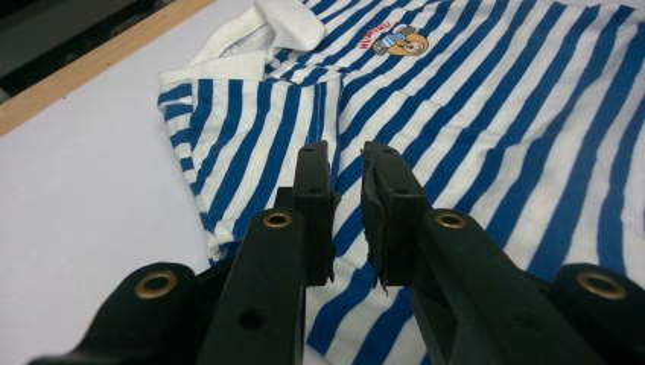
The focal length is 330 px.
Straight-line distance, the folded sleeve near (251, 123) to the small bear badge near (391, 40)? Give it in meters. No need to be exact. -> ~0.12 meters
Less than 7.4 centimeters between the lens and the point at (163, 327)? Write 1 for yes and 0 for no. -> 1
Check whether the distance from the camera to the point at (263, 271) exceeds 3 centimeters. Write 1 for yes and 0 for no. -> 1
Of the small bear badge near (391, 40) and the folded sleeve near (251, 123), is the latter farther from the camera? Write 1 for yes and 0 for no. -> 0
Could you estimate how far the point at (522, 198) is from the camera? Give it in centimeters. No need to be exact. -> ~14 centimeters
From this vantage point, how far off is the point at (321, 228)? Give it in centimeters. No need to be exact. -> ~8 centimeters
